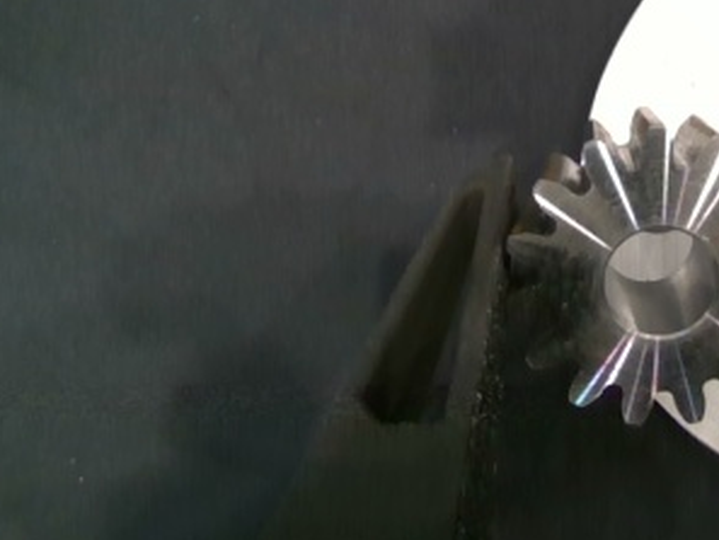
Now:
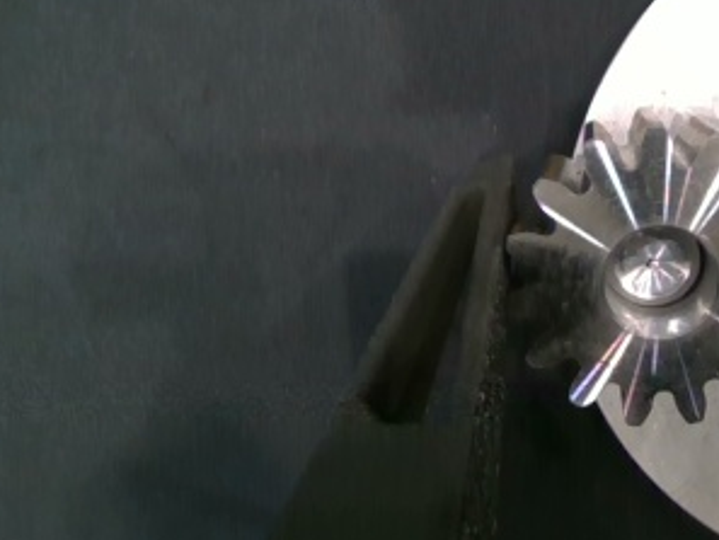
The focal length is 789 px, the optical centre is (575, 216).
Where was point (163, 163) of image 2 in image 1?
[219, 115]
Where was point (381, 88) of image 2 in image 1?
[411, 49]
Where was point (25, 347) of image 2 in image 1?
[90, 280]
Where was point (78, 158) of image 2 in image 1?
[145, 110]
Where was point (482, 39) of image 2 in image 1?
[501, 7]
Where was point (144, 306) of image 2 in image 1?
[196, 243]
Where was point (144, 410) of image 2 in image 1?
[192, 339]
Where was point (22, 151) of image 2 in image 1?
[97, 103]
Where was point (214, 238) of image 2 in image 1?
[261, 182]
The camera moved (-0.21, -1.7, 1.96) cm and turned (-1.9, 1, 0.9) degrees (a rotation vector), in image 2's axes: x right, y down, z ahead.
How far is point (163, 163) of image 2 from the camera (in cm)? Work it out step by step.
Match in image 1: (219, 115)
Lens distortion: small
With the camera's turn undone = (219, 115) rotated by (1.9, -1, -0.9) degrees = (199, 93)
Parallax in y = 93 - 163 = -70 px
Pixels from centre = 93 - 216 = -123 px
Depth = (focal length * move down - pixels from centre * move ahead) / parallax = (789 * (-1.7) - (-123) * 1.96) / (-70) = (-1341.3 - (-241.08)) / (-70) = -1100.22 / (-70) = 15.7 cm
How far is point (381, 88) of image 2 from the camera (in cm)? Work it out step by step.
Match in image 1: (411, 49)
Lens distortion: small
With the camera's turn undone = (411, 49) rotated by (1.9, -1, -0.9) degrees = (392, 24)
Parallax in y = 24 - 88 = -64 px
Pixels from centre = 24 - 216 = -192 px
Depth = (focal length * move down - pixels from centre * move ahead) / parallax = (789 * (-1.7) - (-192) * 1.96) / (-64) = (-1341.3 - (-376.32)) / (-64) = -964.98 / (-64) = 15.1 cm
